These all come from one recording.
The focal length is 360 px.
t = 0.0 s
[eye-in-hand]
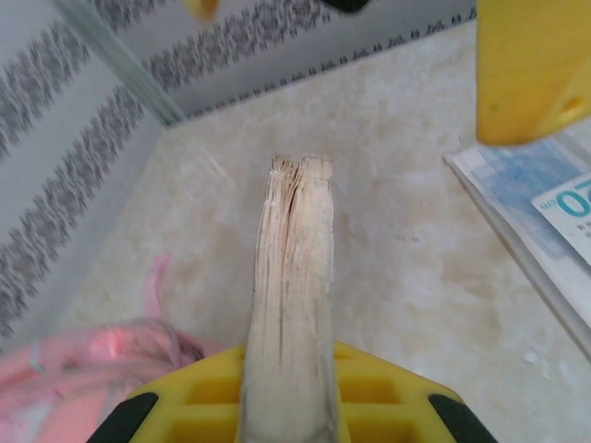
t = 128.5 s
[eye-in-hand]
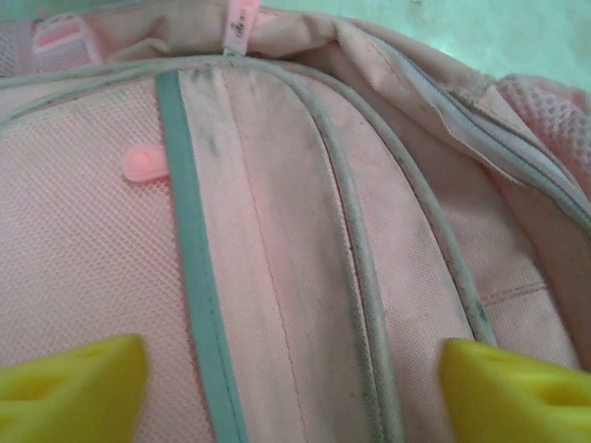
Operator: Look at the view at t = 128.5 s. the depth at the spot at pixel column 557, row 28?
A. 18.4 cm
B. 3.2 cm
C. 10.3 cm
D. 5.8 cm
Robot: A
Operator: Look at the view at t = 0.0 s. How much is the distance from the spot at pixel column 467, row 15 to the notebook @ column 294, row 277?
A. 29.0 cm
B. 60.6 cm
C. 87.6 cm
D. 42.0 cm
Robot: B
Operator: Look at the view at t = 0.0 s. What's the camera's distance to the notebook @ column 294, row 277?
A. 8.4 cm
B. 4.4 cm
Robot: A
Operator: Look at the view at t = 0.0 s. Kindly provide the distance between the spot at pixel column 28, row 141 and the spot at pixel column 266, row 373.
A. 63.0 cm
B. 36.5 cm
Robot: A
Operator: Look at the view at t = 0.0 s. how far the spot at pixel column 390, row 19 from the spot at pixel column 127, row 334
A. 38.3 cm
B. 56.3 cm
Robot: B
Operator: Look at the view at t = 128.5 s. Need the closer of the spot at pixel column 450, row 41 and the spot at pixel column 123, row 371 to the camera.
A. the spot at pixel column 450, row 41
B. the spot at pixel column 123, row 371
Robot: B
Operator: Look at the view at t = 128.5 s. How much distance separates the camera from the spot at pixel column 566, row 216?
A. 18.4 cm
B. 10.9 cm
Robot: B
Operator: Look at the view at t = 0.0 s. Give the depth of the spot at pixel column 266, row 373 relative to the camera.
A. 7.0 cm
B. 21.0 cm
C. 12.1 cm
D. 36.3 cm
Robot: A
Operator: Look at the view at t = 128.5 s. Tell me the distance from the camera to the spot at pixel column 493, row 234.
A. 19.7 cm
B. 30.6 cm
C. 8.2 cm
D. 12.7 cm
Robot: D
